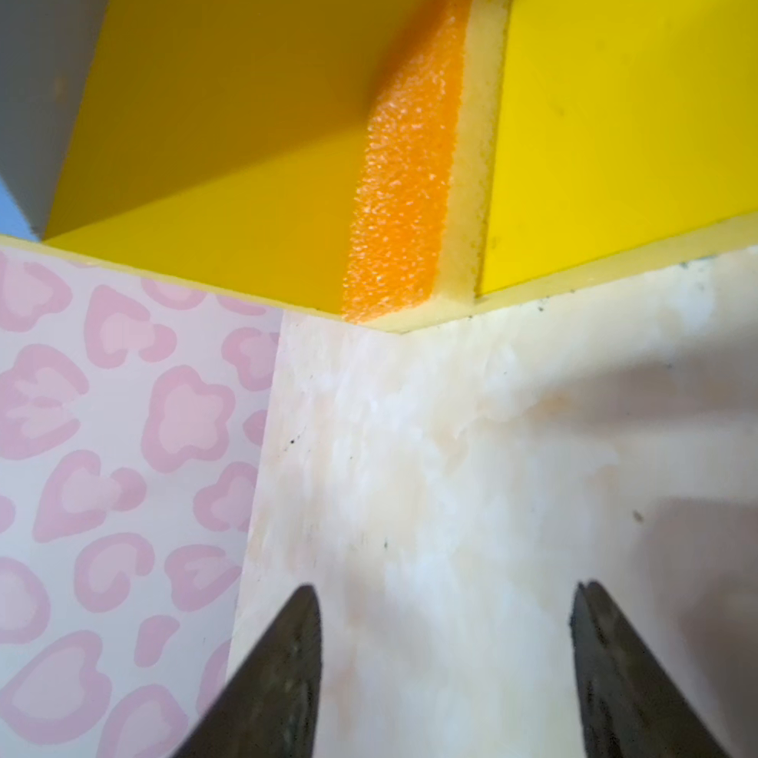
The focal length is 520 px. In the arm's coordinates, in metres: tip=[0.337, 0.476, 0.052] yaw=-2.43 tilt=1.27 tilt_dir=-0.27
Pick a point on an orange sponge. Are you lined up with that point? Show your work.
Orange sponge: at (435, 110)
Going straight down, the gripper lands at: (602, 608)
Error right in the image ≈ -0.013 m
Error up in the image ≈ 0.131 m
Image right, in the arm's axes = (cos(yaw), sin(yaw)) = (cos(-2.43), sin(-2.43)) = (-0.757, -0.653)
Image up, in the arm's axes = (-sin(yaw), cos(yaw)) = (0.653, -0.757)
Move = error right × image right + error up × image up = -0.013 × (-0.757, -0.653) + 0.131 × (0.653, -0.757) = (0.095, -0.091) m
Goal = tip + move = (0.337, 0.476) + (0.095, -0.091) = (0.432, 0.385) m
Distance to move = √(0.095² + (-0.091)²) = 0.132 m
Lined up (within 0.02 m)? 0.132 ≥ 0.02, so no
